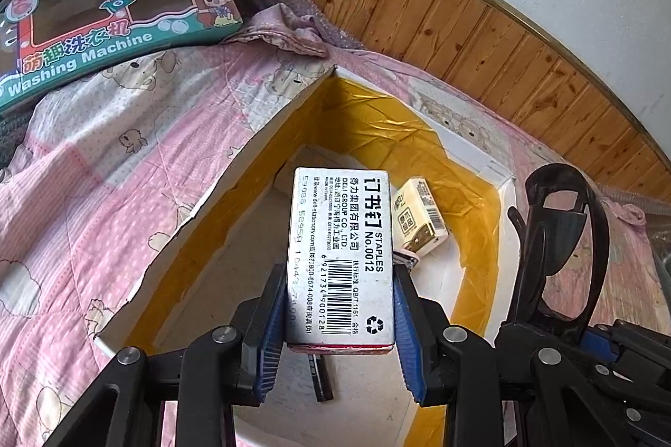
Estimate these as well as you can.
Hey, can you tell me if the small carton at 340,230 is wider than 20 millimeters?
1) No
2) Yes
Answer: 2
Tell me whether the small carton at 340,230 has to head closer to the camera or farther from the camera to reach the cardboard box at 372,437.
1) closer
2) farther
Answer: 2
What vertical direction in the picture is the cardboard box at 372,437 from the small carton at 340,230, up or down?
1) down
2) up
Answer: 1
